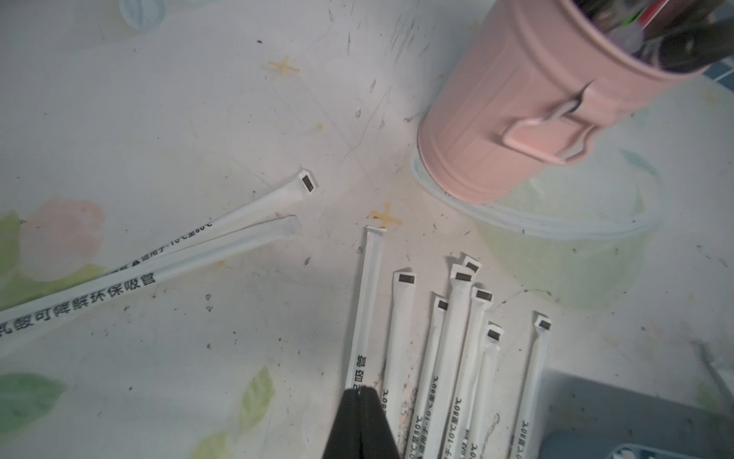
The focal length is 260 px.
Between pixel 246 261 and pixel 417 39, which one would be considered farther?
pixel 417 39

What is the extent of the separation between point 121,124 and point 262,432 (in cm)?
19.6

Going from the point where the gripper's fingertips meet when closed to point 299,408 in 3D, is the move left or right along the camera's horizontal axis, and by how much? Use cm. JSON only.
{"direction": "left", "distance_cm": 3.4}

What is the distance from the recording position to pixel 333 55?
0.21 metres

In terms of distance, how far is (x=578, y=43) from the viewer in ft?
0.32

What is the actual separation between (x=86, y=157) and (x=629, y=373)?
40.5cm

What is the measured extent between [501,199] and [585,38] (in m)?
0.13

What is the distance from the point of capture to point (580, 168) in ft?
0.79

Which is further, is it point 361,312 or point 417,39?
point 417,39

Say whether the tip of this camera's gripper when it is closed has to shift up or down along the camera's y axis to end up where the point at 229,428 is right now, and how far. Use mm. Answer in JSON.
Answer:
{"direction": "down", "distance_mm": 42}

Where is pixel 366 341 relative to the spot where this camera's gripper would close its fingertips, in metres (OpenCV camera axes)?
(0.005, 0.007, 0.068)

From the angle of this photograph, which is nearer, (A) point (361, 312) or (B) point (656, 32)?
(B) point (656, 32)

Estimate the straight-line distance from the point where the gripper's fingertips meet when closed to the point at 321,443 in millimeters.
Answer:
78

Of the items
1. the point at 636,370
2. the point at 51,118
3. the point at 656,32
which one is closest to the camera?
the point at 656,32

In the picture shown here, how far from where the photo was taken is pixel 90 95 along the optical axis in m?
0.16

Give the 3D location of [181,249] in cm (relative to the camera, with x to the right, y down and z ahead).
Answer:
(-10.5, 0.2, 15.3)

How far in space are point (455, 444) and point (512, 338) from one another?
7.8 centimetres

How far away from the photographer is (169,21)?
7.38 inches

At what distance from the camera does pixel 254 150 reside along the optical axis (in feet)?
0.58

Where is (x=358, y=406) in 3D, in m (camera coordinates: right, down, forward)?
(0.000, 0.048, 0.082)

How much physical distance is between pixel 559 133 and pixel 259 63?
0.666ft

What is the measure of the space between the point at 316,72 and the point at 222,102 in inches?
2.94

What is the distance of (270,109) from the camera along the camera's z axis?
0.617ft

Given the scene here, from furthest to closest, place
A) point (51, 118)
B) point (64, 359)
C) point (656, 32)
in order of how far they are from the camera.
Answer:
point (51, 118) → point (64, 359) → point (656, 32)

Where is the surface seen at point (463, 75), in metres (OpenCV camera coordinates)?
(0.062, -0.095, 0.153)

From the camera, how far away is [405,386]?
6.34 inches

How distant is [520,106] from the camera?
123 mm
